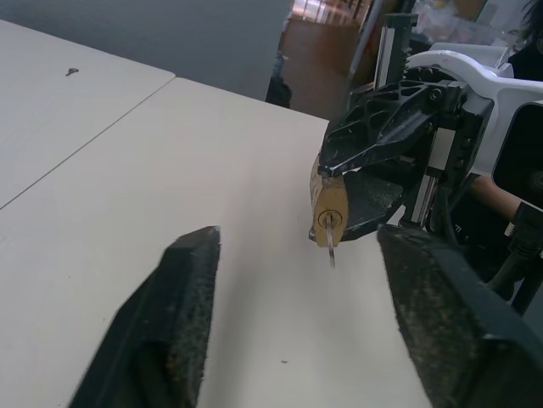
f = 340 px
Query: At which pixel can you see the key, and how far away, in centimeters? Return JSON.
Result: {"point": [330, 241], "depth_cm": 11.8}
